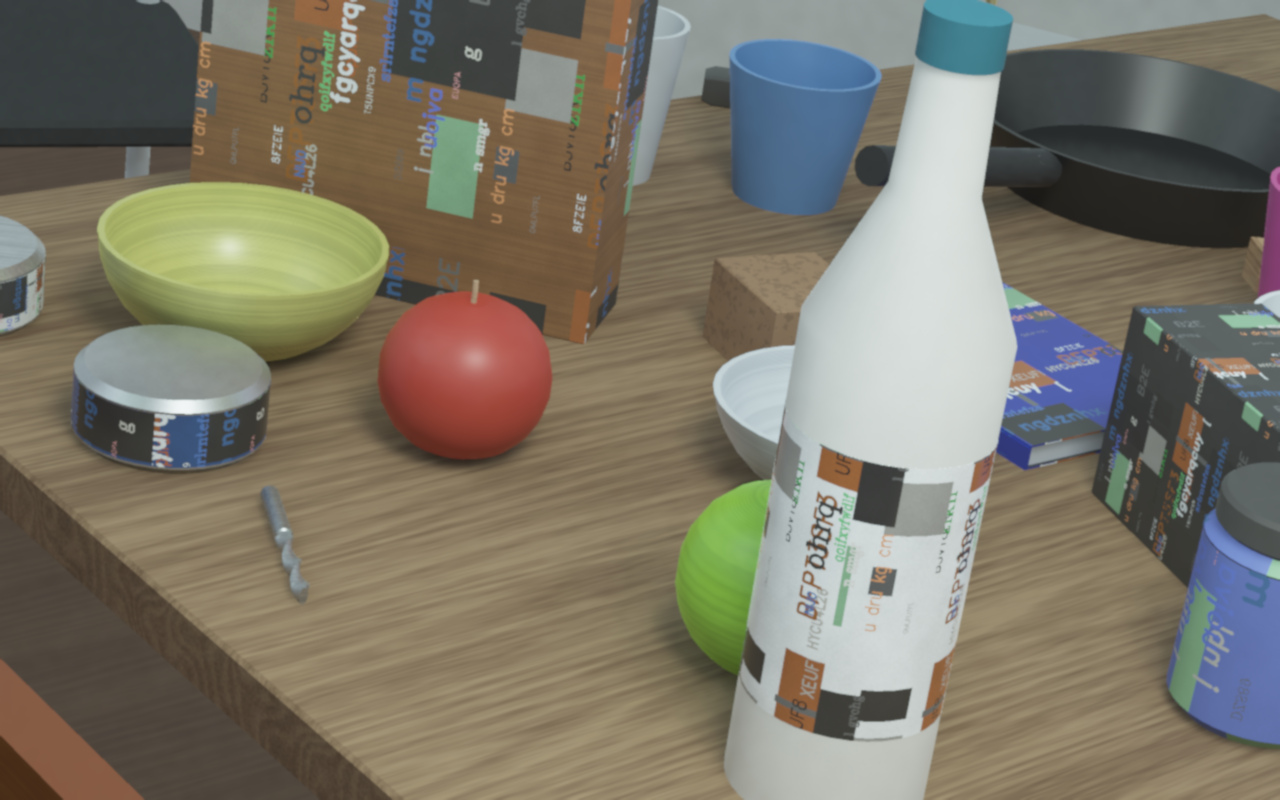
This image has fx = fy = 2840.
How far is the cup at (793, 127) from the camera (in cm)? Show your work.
Physical span ≈ 7.4 cm
Opposite edges: (731, 127), (863, 127)
Span in pixels = 863 − 731 = 132 px
Depth = focal length × physical span ÷ span in pixels = 2840 × 7.4 ÷ 132 = 159.2 cm
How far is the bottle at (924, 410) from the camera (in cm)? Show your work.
Physical span ≈ 7.4 cm
Opposite edges: (788, 387), (1000, 424)
Span in pixels = √((1000 − 788)² + (424 − 387)²) = 215 px
Depth = focal length × physical span ÷ span in pixels = 2840 × 7.4 ÷ 215 = 97.7 cm
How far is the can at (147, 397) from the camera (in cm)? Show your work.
Physical span ≈ 8.4 cm
Opposite edges: (72, 394), (268, 404)
Span in pixels = √((268 − 72)² + (404 − 394)²) = 196 px
Depth = focal length × physical span ÷ span in pixels = 2840 × 8.4 ÷ 196 = 121.7 cm
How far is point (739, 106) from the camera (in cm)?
158.0
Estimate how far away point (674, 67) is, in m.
1.578
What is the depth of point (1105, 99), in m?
1.801
